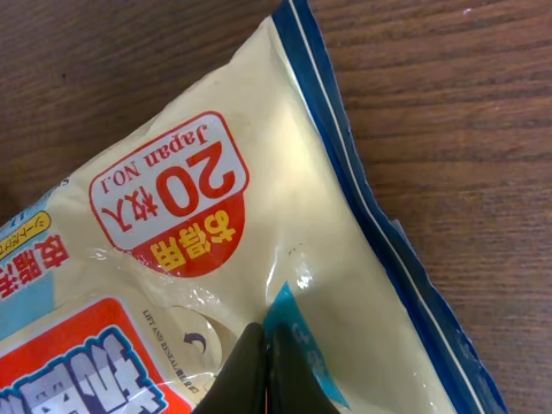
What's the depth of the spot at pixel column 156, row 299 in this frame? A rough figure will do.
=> 93 mm
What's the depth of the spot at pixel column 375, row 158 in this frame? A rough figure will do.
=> 96 mm
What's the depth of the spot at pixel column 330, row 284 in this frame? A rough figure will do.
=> 88 mm
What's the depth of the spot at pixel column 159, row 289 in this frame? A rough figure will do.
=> 93 mm
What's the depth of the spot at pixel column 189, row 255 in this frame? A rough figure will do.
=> 90 mm
